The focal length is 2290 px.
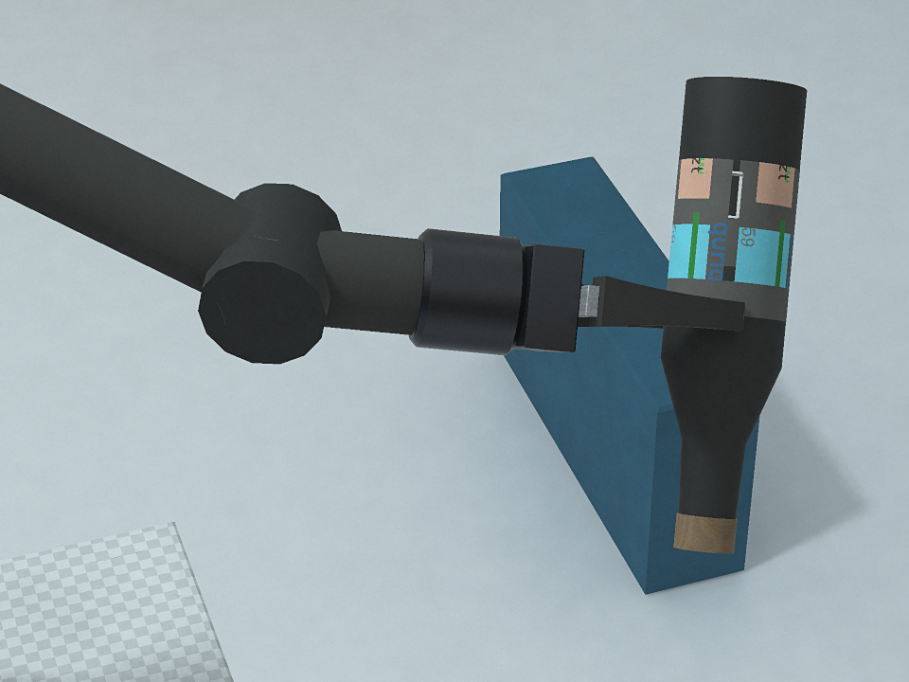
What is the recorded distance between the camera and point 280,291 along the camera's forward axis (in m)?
1.068

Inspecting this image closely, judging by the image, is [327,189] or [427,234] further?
[327,189]

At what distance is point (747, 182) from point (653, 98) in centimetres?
222.0

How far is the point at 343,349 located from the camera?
2.832 m

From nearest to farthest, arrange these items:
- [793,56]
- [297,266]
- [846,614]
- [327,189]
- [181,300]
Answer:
[297,266], [846,614], [181,300], [327,189], [793,56]

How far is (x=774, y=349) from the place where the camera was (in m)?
1.118

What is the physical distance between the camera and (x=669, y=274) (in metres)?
1.132

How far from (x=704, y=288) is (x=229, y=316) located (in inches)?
9.03

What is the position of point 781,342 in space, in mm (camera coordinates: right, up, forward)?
(160, -1, 1125)

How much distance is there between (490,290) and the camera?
1.090 metres

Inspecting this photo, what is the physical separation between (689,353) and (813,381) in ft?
5.574

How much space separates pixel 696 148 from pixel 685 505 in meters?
0.175

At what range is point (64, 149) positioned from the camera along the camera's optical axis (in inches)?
42.09

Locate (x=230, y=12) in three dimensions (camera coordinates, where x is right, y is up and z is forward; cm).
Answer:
(-34.2, 50.2, 350.7)

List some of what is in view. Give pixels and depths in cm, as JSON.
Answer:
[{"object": "bottle", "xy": [732, 264], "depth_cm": 110.8}]

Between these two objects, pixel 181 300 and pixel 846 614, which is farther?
pixel 181 300

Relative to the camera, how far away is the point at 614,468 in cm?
249.1

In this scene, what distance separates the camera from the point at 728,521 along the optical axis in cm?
112.4
